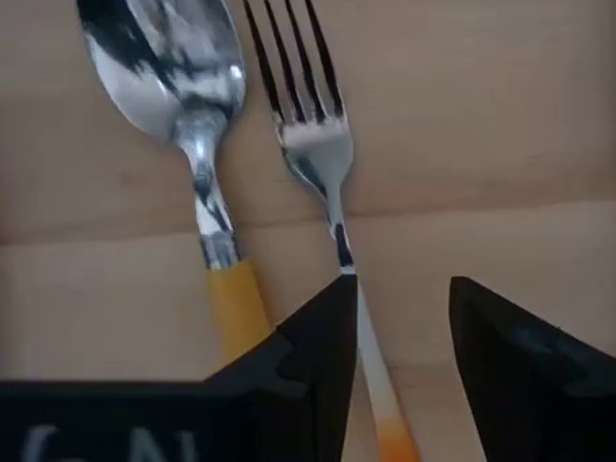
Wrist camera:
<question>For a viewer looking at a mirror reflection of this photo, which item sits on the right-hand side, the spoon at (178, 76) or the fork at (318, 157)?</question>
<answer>the spoon</answer>
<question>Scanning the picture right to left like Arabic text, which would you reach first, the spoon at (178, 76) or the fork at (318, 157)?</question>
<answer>the fork</answer>
